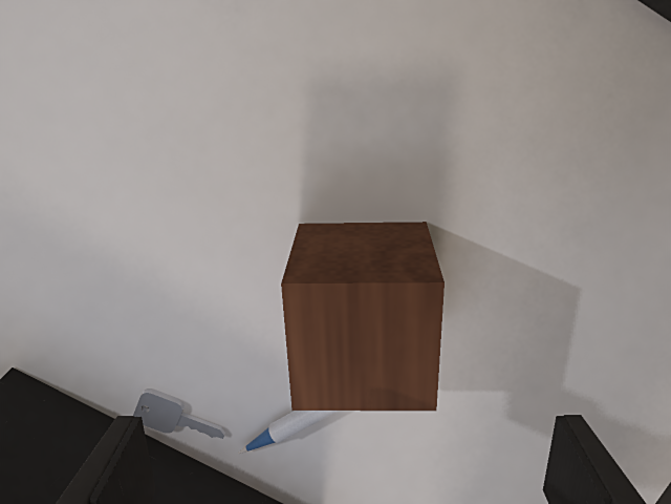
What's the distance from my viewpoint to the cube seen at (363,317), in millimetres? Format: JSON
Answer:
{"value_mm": 160}
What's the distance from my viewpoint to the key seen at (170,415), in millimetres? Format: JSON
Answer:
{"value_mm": 240}
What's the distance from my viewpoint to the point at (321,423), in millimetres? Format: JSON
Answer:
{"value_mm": 242}
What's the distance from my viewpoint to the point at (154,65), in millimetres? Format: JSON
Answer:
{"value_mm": 179}
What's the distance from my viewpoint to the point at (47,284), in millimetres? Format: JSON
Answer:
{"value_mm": 217}
